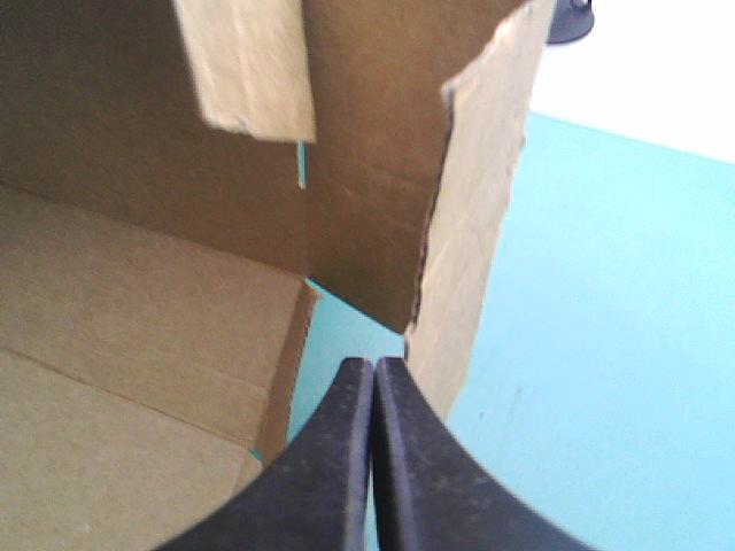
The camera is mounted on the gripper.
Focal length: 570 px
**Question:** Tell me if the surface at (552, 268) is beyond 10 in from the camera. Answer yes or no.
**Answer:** yes

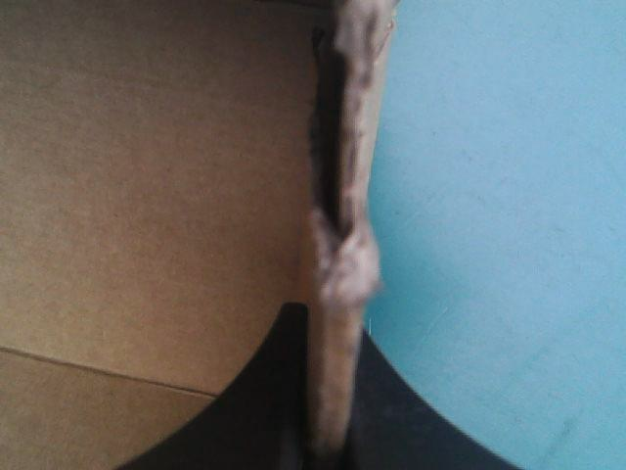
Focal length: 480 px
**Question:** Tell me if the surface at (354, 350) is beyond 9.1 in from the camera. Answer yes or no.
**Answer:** no

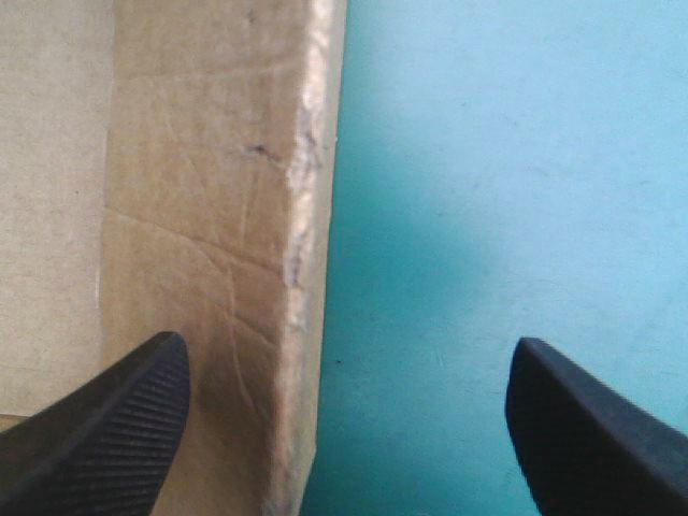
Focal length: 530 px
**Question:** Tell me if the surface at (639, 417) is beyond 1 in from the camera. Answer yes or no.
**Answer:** yes

